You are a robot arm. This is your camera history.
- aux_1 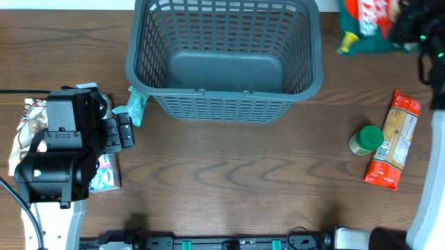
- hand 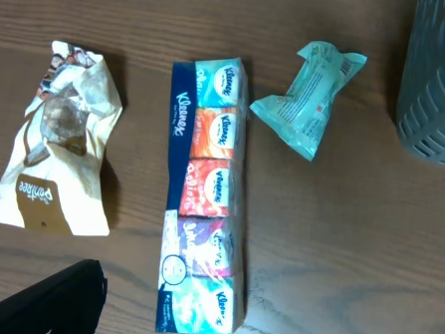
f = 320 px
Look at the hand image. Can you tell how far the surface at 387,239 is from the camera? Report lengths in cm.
Around 32.2 centimeters.
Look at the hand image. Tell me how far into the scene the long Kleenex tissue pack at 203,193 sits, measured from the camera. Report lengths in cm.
Around 30.7 centimeters.
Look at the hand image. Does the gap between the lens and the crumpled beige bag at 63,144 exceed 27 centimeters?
Yep.
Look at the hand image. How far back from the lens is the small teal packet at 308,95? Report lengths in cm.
Around 32.4 centimeters.
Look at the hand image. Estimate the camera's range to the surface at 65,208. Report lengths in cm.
Around 35.7 centimeters.
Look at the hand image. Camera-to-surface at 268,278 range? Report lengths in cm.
Around 34.1 centimeters.
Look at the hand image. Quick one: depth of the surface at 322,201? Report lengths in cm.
Around 34.2 centimeters.
